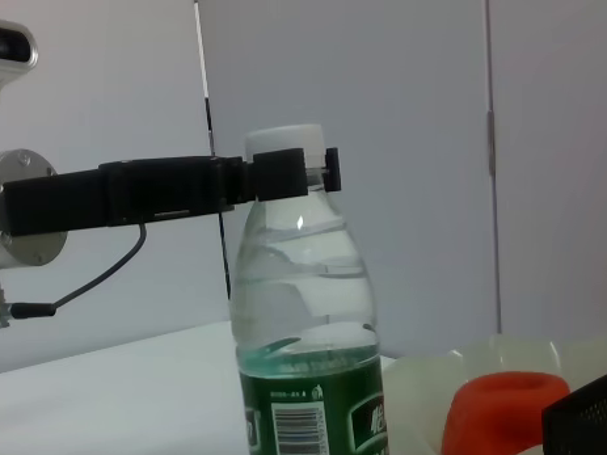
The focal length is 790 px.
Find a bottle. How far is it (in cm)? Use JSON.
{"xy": [302, 300], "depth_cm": 31.6}
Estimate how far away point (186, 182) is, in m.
0.31
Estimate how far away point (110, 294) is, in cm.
91.0
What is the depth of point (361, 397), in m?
0.32
